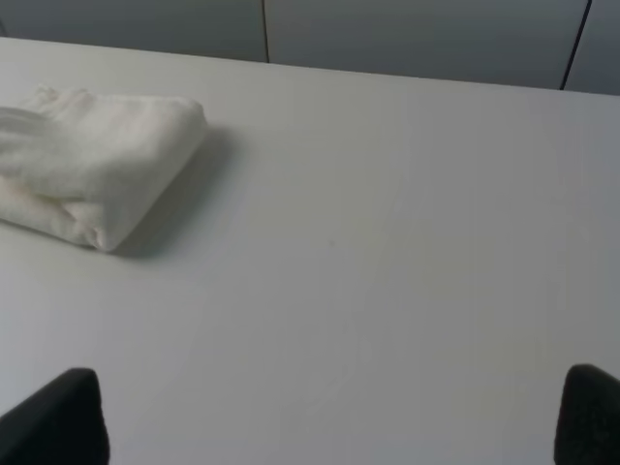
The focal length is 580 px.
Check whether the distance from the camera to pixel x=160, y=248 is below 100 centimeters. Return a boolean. true
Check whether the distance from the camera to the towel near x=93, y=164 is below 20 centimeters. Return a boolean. false
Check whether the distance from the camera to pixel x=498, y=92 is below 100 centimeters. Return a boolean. true
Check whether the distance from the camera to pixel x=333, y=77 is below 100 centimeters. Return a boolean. true
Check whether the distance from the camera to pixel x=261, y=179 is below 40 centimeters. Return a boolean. false
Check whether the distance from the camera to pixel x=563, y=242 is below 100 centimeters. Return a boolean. true
